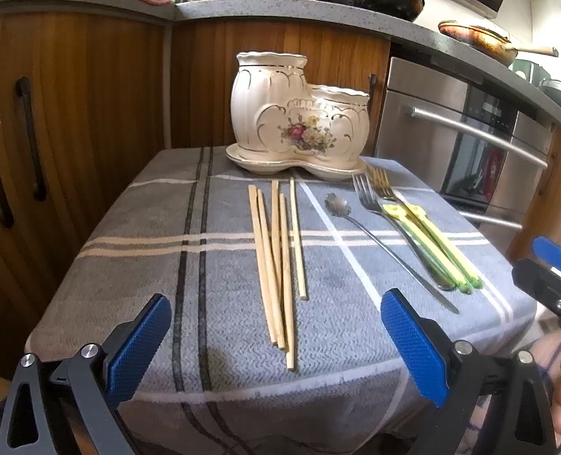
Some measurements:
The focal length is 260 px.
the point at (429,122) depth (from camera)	479 mm
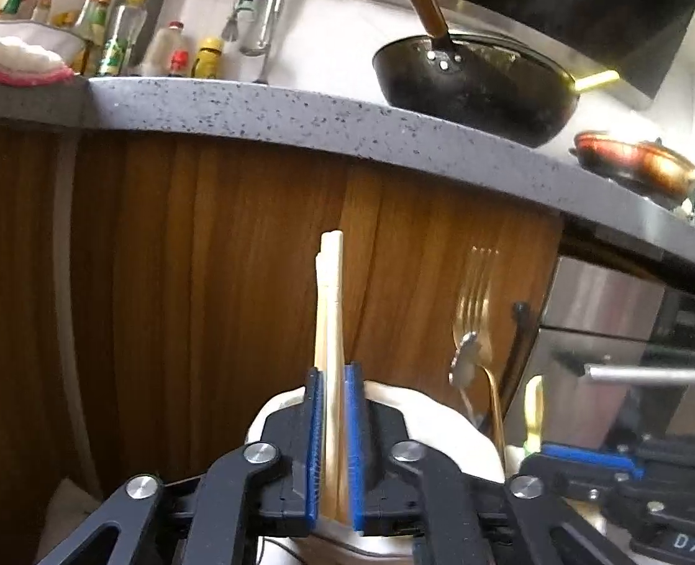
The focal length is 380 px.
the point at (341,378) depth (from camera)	123 mm
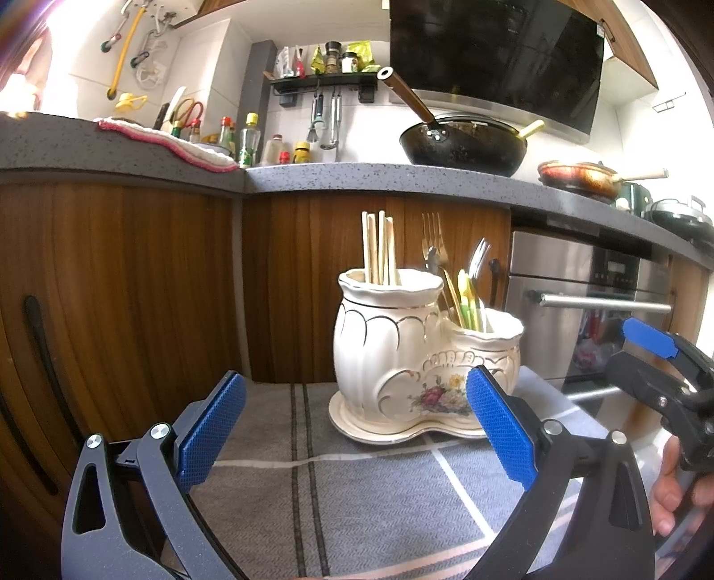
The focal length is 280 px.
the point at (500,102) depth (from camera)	754 mm
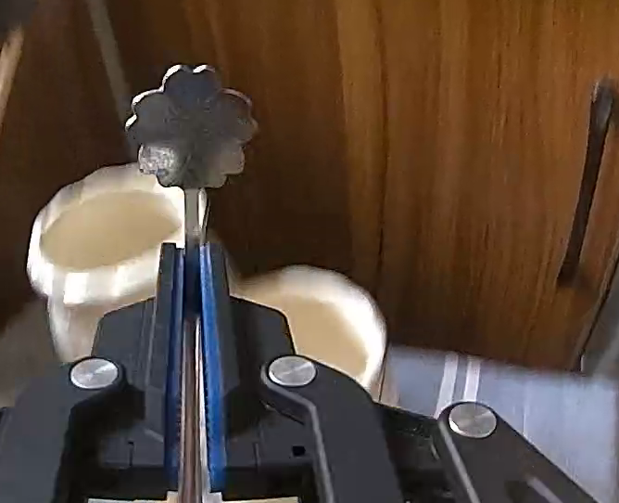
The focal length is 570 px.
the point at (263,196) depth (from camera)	512 mm
